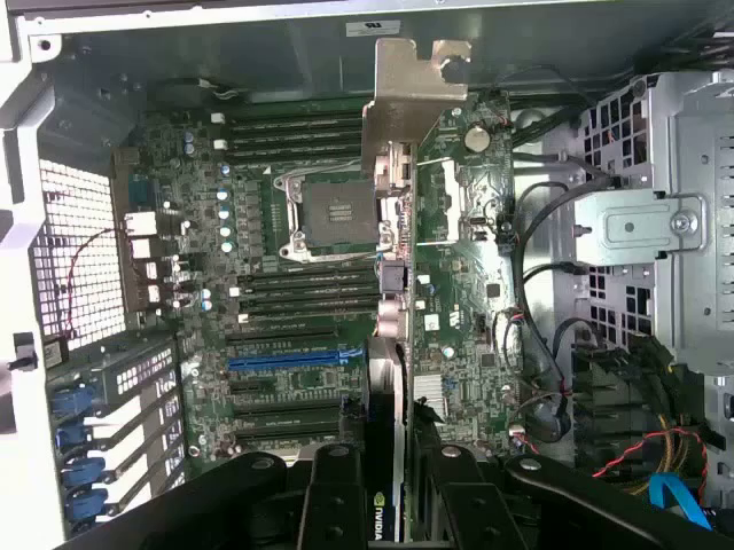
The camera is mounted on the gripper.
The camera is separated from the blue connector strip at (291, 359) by 38cm.
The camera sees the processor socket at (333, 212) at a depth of 37cm.
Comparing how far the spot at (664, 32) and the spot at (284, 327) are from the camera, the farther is the spot at (284, 327).
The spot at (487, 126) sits 36cm from the camera.
